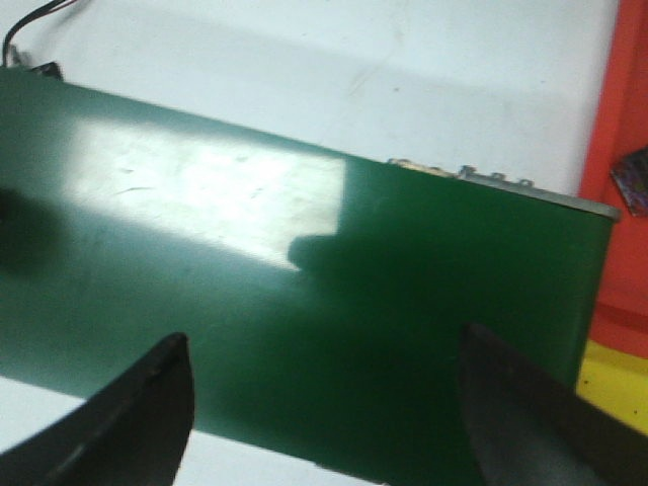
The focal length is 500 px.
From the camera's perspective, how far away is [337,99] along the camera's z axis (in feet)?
1.018

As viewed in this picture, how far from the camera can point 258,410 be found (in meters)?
0.233

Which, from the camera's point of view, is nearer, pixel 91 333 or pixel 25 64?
pixel 91 333

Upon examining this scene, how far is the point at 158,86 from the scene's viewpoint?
31.4 centimetres

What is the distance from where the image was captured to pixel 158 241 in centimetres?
23.5

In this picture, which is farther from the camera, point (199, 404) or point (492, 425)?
point (199, 404)

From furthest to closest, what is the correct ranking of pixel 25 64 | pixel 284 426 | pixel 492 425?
pixel 25 64, pixel 284 426, pixel 492 425

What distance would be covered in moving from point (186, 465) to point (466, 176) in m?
0.234

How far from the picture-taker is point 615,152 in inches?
11.90

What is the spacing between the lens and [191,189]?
0.772 ft

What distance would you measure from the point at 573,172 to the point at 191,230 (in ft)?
0.746

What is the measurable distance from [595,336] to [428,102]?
0.163 metres

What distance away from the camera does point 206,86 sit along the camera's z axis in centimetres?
31.3

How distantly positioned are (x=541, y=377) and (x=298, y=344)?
155mm

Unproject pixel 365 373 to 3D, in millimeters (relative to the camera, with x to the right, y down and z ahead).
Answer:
(20, 66, 232)

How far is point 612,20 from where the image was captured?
30.7cm

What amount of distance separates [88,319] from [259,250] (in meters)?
0.086

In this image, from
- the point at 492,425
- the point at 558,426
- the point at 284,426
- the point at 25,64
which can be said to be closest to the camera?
the point at 558,426

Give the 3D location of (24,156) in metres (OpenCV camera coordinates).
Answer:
(-0.140, -0.035, 0.237)

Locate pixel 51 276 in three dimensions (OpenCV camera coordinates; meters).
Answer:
(-0.126, 0.021, 0.236)

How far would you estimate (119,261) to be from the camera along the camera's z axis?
0.235m

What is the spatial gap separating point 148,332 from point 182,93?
15.5cm
